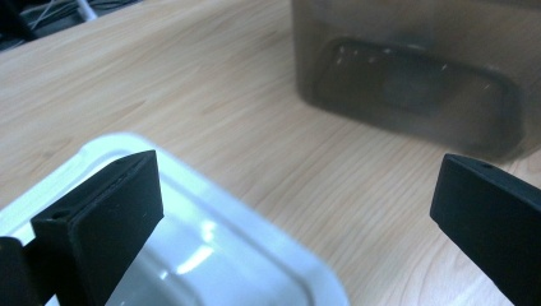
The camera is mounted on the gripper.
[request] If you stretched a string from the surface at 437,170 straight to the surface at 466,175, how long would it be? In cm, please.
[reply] 15.9cm
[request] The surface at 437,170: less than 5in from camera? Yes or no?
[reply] No
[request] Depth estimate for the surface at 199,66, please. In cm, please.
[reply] 30.3cm
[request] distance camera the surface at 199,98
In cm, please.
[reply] 27.3cm
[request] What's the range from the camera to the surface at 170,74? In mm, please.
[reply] 297mm
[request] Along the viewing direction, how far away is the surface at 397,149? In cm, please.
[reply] 22.9cm
